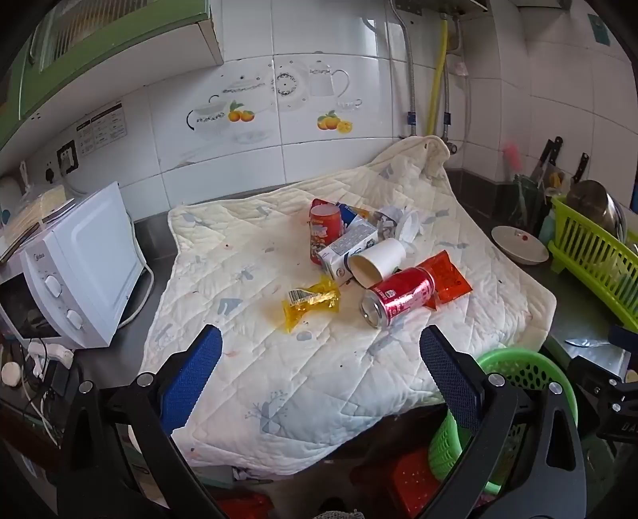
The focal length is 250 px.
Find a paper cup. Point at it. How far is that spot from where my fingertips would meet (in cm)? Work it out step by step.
Where the fingertips would meet: pixel (320, 322), depth ≈ 13.1 cm
Paper cup: pixel (375, 264), depth ≈ 38.0 cm
Ahead = object depth - fingertip depth = 38.0 - 13.1 = 24.9 cm
Right of the fingertips ≈ 8.5 cm
Down from the fingertips ≈ -2.5 cm
Total distance = √(ahead² + right² + down²) = √(24.9² + 8.5² + (-2.5)²) = 26.4 cm
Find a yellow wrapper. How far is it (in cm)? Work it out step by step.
Pixel: (322, 296)
Opposite edges: (284, 313), (338, 289)
Span in the image = √((338 - 284)² + (313 - 289)²) = 59 px
True span ≈ 9.2 cm
Depth = focal length × true span / span in the image = 250 × 9.2 / 59 = 39.0 cm
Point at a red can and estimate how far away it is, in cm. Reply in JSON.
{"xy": [406, 290], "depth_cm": 34.2}
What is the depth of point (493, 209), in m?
0.666
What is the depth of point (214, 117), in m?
0.489
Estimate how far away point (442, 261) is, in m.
0.425
